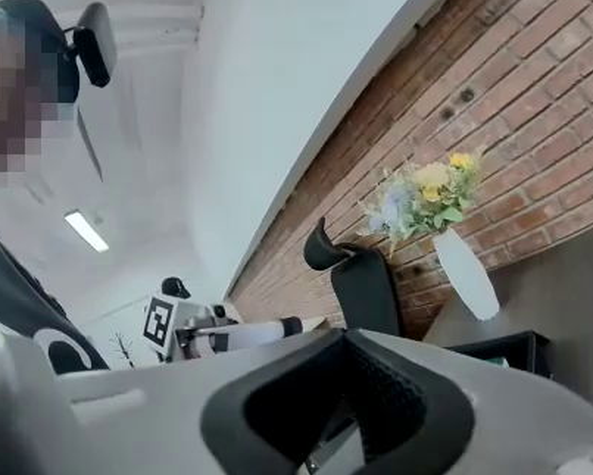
1. In this picture, how far from the camera is point (442,106)?
(A) 79.0 cm
(B) 141.3 cm
(C) 44.1 cm
C
2. I'm wondering how far the container at (527,353) is from point (364,137).
(A) 71.3 cm
(B) 141.9 cm
A
3. Tell me how far into the scene the container at (527,353) sits, measured from the camera.
(A) 14.1 cm
(B) 29.5 cm
(C) 6.7 cm
(D) 3.2 cm
A
4. Which one is more distant from the lens: point (409,53) or point (364,137)?
(A) point (364,137)
(B) point (409,53)
A
5. Using depth, how far is point (409,53) from point (303,38)?
(A) 51.1 cm
(B) 33.1 cm
B
6. What's the camera-distance offset of point (156,122) beyond point (303,38)?
(A) 68.0 cm
(B) 313.0 cm
(C) 145.9 cm
(D) 31.7 cm
C
7. How far is point (156,122) away from point (346,105)?
(A) 360.2 cm
(B) 225.0 cm
B
